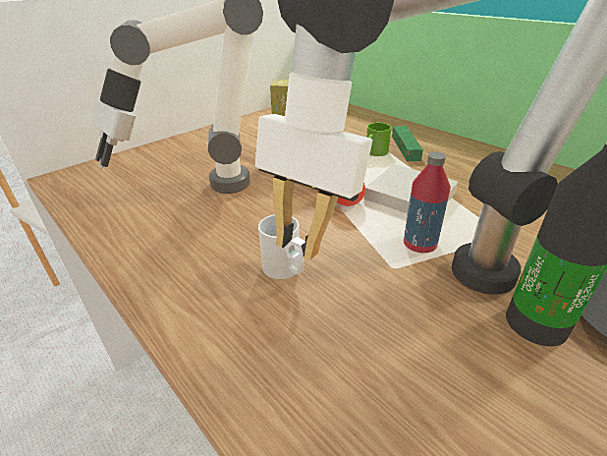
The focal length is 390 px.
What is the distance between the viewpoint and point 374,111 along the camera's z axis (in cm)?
143.1

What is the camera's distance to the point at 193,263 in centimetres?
73.8

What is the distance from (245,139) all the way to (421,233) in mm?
721

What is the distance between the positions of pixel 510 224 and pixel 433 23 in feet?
2.684

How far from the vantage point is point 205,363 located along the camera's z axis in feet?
1.827

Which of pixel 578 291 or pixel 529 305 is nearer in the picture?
pixel 578 291

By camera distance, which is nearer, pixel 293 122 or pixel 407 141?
pixel 293 122

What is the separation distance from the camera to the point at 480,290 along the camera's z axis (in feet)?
2.140

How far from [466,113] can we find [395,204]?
52.1 cm

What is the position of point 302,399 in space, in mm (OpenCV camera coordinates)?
(-2, 225, 508)

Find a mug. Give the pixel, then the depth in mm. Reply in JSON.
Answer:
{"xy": [276, 255], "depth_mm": 666}

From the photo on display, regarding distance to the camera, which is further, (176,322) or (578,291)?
(176,322)

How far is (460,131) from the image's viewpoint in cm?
122.0

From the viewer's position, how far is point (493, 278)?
0.637m

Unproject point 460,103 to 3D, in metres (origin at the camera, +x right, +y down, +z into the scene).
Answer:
(0.481, -0.382, 1.184)

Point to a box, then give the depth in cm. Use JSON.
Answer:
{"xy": [407, 143], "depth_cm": 109.4}

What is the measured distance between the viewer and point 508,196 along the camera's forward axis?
554mm

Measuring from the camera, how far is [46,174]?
1062 mm

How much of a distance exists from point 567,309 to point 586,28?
36.0 centimetres
